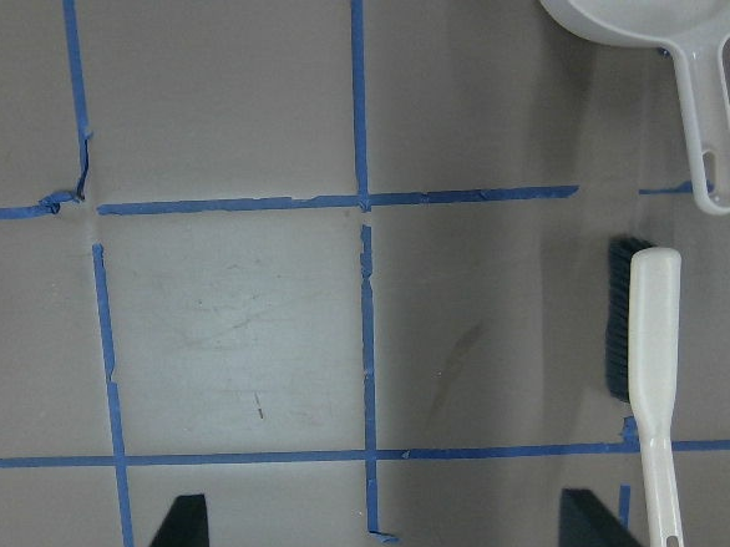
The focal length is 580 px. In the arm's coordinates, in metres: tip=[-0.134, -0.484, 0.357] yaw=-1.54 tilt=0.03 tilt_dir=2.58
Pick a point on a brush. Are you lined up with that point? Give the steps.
Brush: at (645, 271)
Spot straight below the gripper: (358, 308)
Error right in the picture ≈ 0.225 m
Error up in the picture ≈ 0.034 m
Picture right, in the arm's axes = (cos(yaw), sin(yaw)) = (cos(-1.54), sin(-1.54)) = (0.031, -1.000)
Picture up, in the arm's axes = (-sin(yaw), cos(yaw)) = (1.000, 0.031)
Move = error right · picture right + error up · picture up = 0.225 · (0.031, -1.000) + 0.034 · (1.000, 0.031) = (0.041, -0.224) m
Target = tip + move = (-0.134, -0.484) + (0.041, -0.224) = (-0.093, -0.708) m
Length of the move = √(0.041² + (-0.224)²) = 0.228 m
Lined up (within 0.02 m)? 0.228 ≥ 0.02, so no
